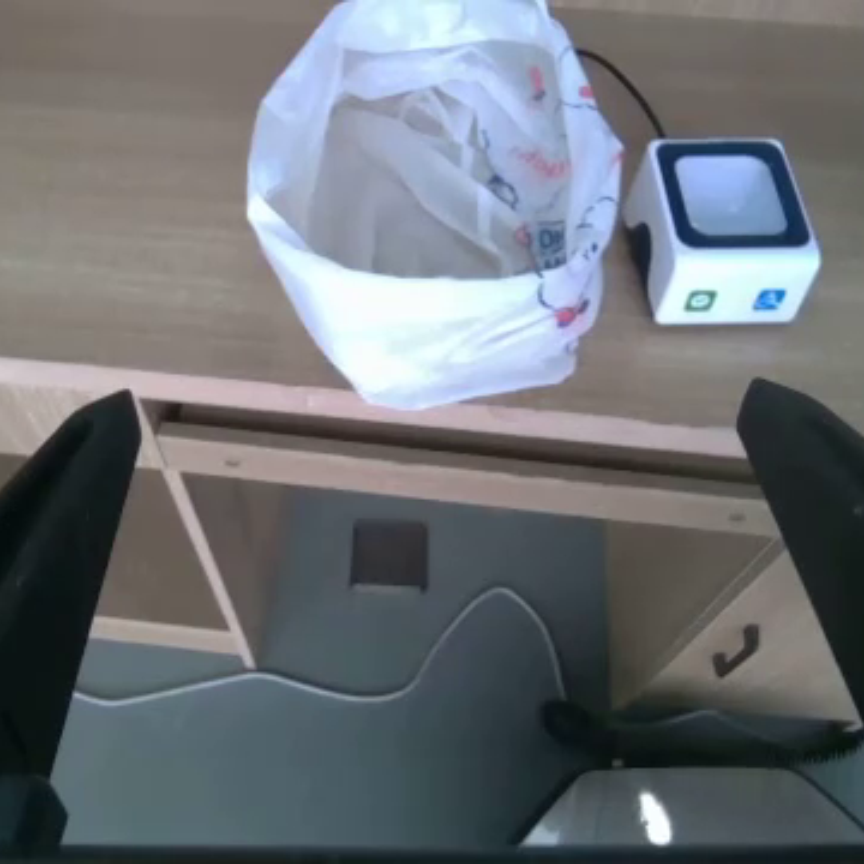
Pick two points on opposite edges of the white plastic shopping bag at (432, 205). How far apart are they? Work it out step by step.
Real size ≈ 20.9 cm
Edge pixels: (248, 205), (618, 205)
Size in pixels = 618 - 248 = 370 px
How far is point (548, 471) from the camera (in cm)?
55.8
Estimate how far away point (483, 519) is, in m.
1.211
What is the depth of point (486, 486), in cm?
57.7
